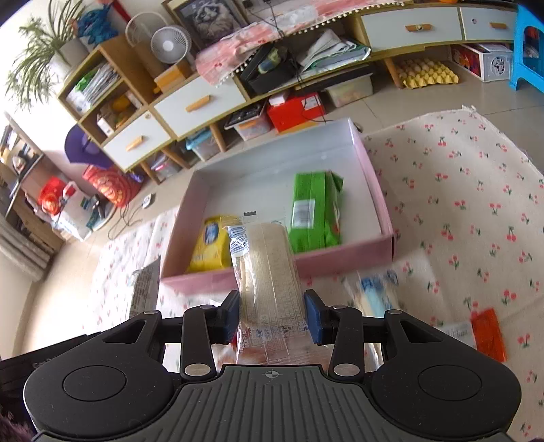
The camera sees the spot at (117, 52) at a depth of 71 centimeters.
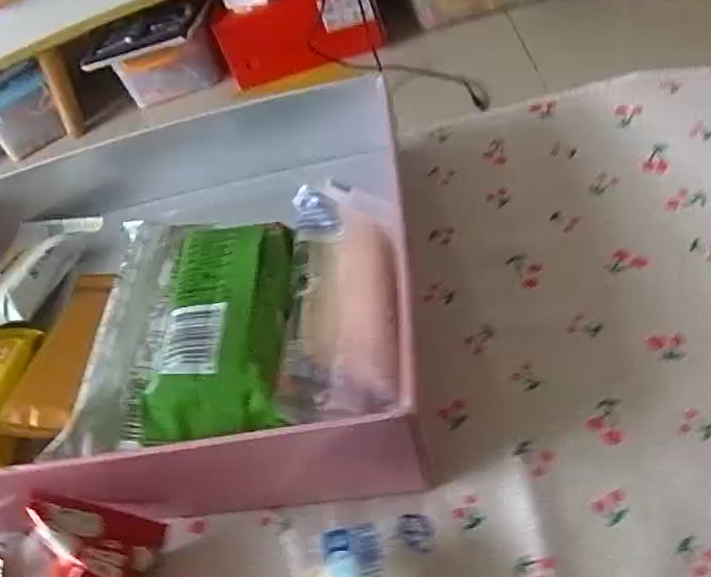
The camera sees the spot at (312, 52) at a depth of 108 centimeters.
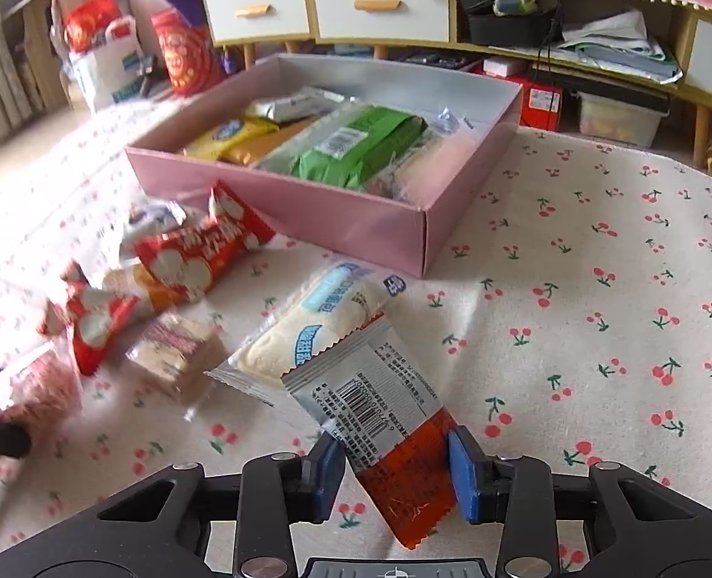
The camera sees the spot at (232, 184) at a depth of 27 centimeters.
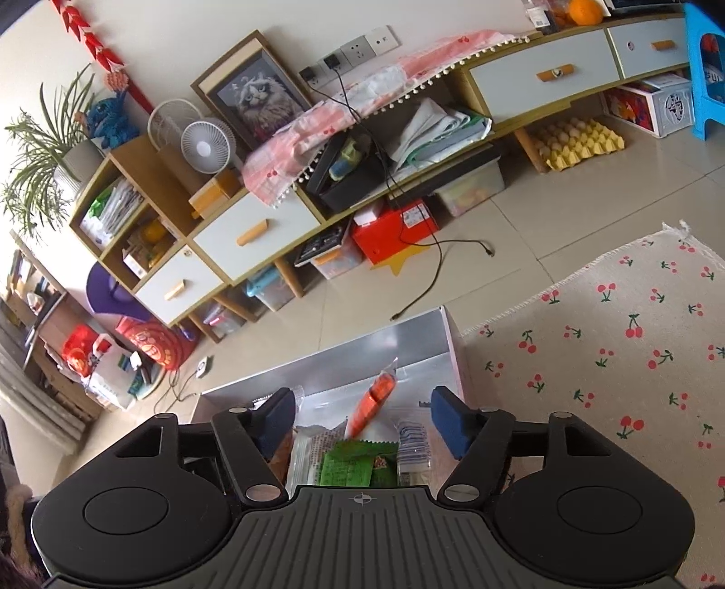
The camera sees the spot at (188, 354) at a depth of 136 centimeters.
